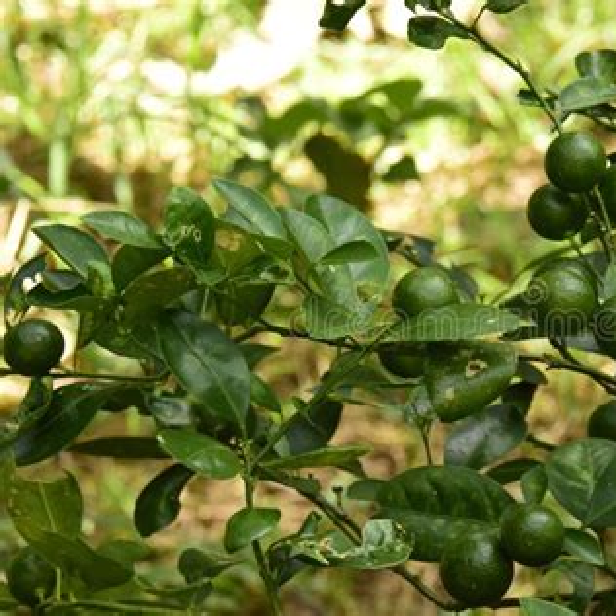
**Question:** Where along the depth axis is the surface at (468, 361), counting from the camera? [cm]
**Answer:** about 88 cm

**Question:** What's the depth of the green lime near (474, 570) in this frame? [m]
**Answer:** about 0.89 m

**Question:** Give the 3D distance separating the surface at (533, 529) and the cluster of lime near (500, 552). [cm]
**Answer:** about 2 cm

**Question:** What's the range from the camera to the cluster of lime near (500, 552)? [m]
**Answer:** about 0.89 m

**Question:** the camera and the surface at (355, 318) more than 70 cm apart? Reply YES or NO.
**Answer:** YES

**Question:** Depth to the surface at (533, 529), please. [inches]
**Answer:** about 35 in

